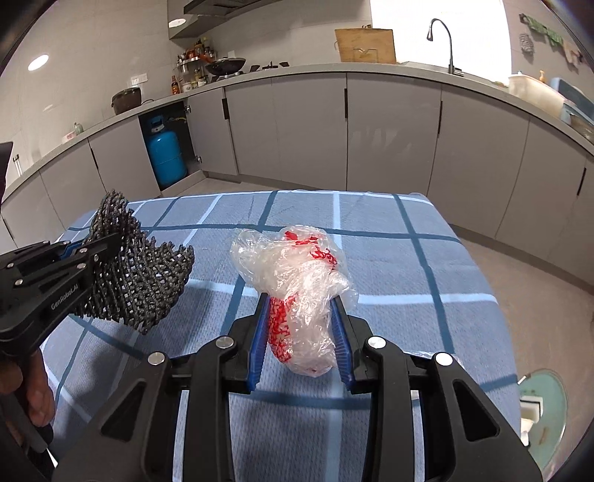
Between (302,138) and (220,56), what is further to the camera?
(220,56)

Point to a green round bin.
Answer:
[545,411]

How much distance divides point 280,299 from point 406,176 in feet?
3.44

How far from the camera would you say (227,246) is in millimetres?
286

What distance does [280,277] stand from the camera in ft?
0.39

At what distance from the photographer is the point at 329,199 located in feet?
1.17

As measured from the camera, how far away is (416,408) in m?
0.10

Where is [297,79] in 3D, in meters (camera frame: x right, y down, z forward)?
(-0.002, -0.814, 0.922)

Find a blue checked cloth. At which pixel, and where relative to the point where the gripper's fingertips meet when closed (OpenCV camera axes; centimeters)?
(408, 267), offset (12.6, -1.0, 11.1)

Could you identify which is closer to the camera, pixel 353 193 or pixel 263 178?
pixel 353 193

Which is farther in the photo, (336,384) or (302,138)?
(302,138)

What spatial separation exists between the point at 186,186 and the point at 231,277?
1.75m

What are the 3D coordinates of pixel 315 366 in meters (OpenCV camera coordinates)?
(0.009, 0.060, 0.101)

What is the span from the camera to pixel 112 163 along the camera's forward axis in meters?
1.05

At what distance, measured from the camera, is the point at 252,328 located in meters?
0.09

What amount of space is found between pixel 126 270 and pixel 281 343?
14.4cm

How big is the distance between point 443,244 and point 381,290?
125 millimetres

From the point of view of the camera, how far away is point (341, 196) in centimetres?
35.9

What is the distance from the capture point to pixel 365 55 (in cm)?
96.2
